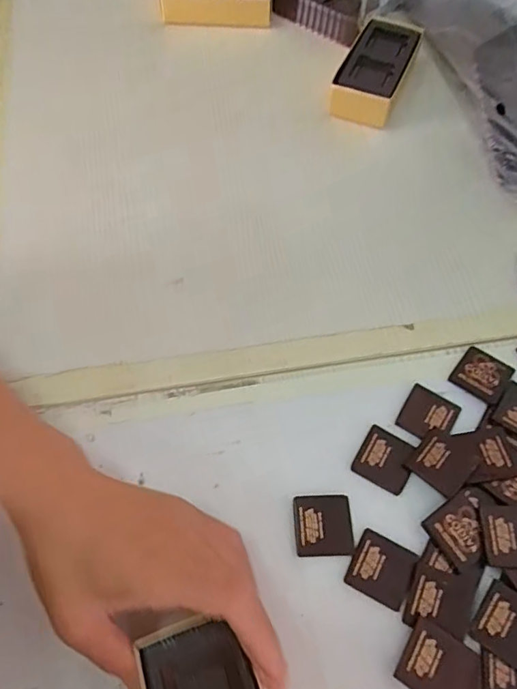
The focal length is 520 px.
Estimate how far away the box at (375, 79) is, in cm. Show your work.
Endpoints: (395, 22), (351, 122)
True size ≈ 10.3 cm
Size in pixels = √((395 − 351)² + (122 − 22)²) = 109 px
Depth = focal length × true size / size in pixels = 520 × 10.3 / 109 = 49.1 cm
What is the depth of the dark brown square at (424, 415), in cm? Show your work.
Endpoints: (404, 402), (452, 429)
True size ≈ 3.6 cm
Size in pixels = √((452 − 404)² + (429 − 402)²) = 55 px
Depth = focal length × true size / size in pixels = 520 × 3.6 / 55 = 34.0 cm
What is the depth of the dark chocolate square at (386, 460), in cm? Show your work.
Endpoints: (359, 447), (409, 474)
True size ≈ 3.6 cm
Size in pixels = √((409 − 359)² + (474 − 447)²) = 57 px
Depth = focal length × true size / size in pixels = 520 × 3.6 / 57 = 32.8 cm
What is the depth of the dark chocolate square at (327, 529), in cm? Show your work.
Endpoints: (323, 495), (323, 556)
True size ≈ 3.7 cm
Size in pixels = 556 − 495 = 61 px
Depth = focal length × true size / size in pixels = 520 × 3.7 / 61 = 31.5 cm
